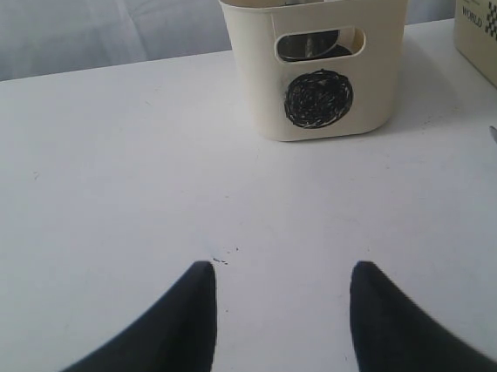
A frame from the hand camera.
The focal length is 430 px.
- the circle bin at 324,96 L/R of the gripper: right
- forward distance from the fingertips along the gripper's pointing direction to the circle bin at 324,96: 30.8 centimetres
